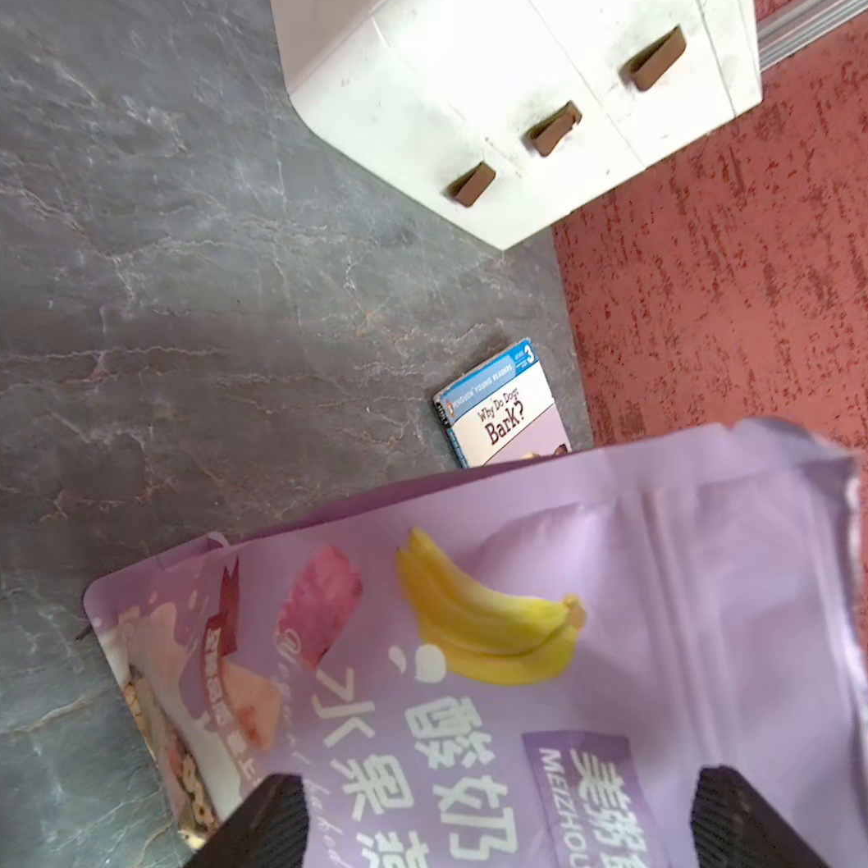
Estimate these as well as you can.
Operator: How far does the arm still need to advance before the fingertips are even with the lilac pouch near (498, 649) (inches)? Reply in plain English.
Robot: Along the gripper's pointing direction, the lilac pouch near (498, 649) lies ahead of the fingertips by 1 in.
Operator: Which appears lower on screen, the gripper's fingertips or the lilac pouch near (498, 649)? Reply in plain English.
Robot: In the image, the gripper's fingertips appear lower than the lilac pouch near (498, 649).
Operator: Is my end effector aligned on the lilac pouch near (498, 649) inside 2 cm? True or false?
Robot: true
